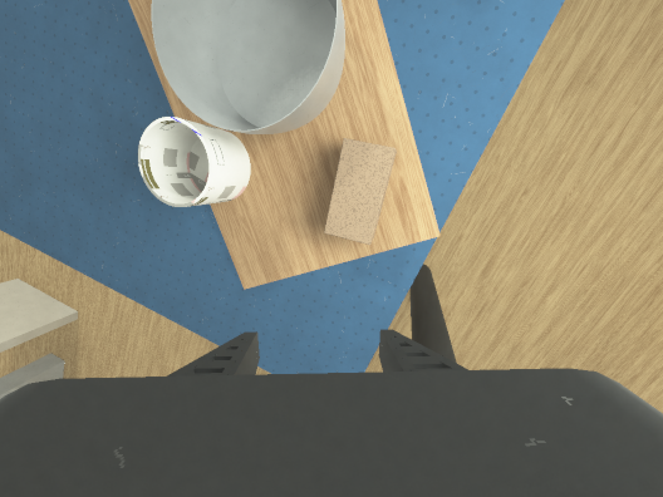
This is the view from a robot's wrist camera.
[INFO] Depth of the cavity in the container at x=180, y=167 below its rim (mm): 91
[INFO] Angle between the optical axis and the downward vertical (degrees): 19
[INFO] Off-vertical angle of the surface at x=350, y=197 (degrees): 90
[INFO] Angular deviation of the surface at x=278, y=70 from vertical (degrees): 90
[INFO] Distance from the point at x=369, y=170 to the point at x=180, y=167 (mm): 289
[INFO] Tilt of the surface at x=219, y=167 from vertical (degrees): 0
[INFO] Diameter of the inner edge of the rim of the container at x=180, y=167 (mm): 99
